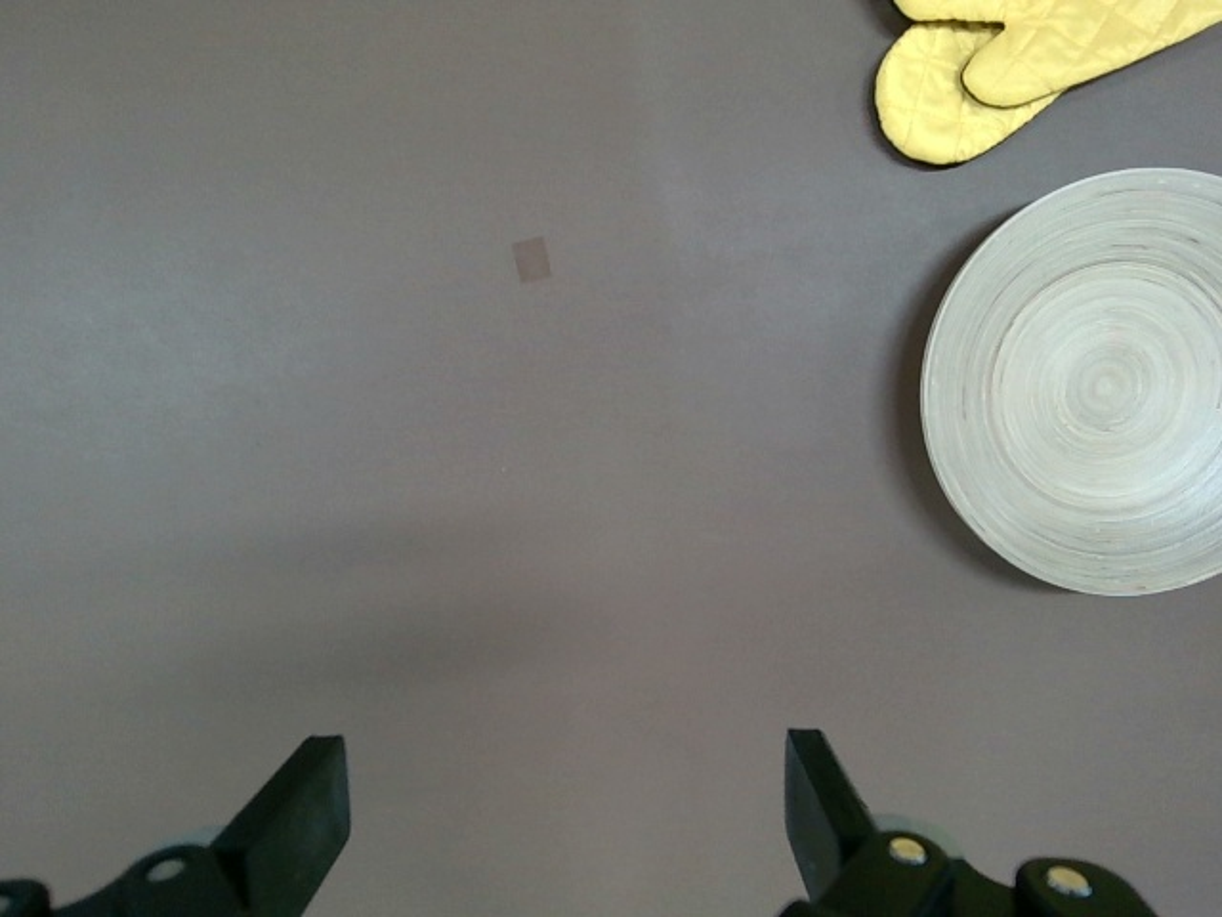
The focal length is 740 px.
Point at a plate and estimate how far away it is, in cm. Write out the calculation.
Location: (1072, 373)
Edges: (1071, 186), (1071, 587)
Apparent size = 587 - 186 = 401 px
Real size ≈ 28.7 cm
Depth = focal length * real size / apparent size = 740 * 28.7 / 401 = 53.0 cm
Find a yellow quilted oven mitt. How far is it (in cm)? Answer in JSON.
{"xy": [1054, 46], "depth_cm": 50.2}
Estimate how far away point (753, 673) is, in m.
0.58
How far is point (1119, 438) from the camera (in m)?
0.55
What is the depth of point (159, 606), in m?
0.58
